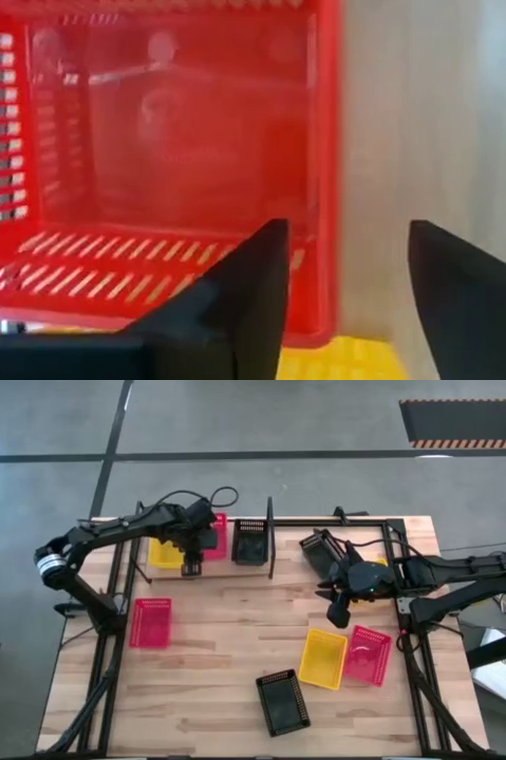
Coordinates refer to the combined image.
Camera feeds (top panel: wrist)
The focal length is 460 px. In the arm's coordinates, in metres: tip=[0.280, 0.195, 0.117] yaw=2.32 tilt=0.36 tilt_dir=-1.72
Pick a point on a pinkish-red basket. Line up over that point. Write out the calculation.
Pinkish-red basket: pixel (124, 141)
Going straight down, the gripper lands at: (385, 181)
Gap right in the picture ≈ -0.144 m
Gap up in the picture ≈ 0.020 m
Picture right, in the arm's axes = (cos(yaw), sin(yaw)) = (cos(2.32), sin(2.32)) = (-0.681, 0.732)
Picture up, in the arm's axes = (-sin(yaw), cos(yaw)) = (-0.732, -0.681)
Move = gap right × picture right + gap up × picture up = -0.144 × (-0.681, 0.732) + 0.020 × (-0.732, -0.681) = (0.083, -0.119) m
Goal = tip + move = (0.280, 0.195) + (0.083, -0.119) = (0.363, 0.076) m
Distance to move = √(0.083² + (-0.119)²) = 0.145 m
Already lined up (within 0.02 m)? 0.145 ≥ 0.02, so no
